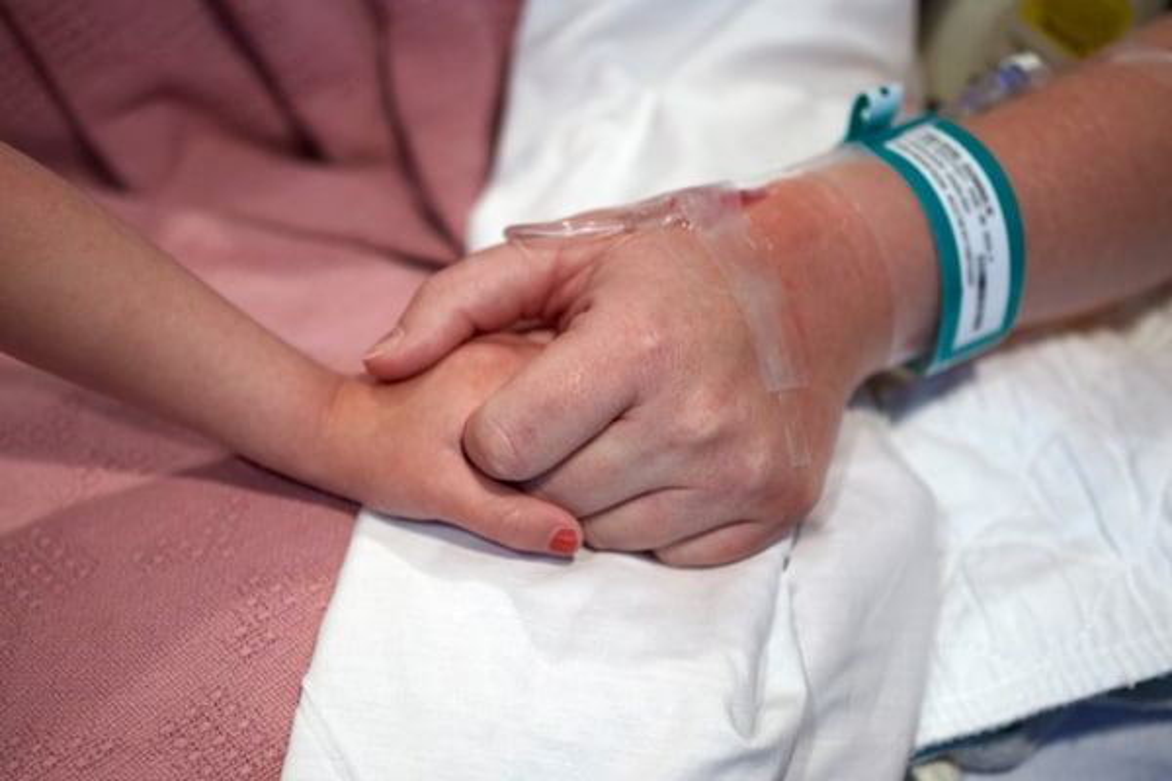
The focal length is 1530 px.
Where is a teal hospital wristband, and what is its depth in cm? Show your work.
Location: (954, 221)
Edge pixels: (899, 86), (999, 340)
Size in pixels = √((999 − 899)² + (340 − 86)²) = 273 px
Actual size ≈ 7.5 cm
Depth = focal length × actual size ÷ size in pixels = 1530 × 7.5 ÷ 273 = 42.0 cm
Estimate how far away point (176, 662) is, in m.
0.37
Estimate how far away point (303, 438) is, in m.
0.39
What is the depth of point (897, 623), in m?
0.40
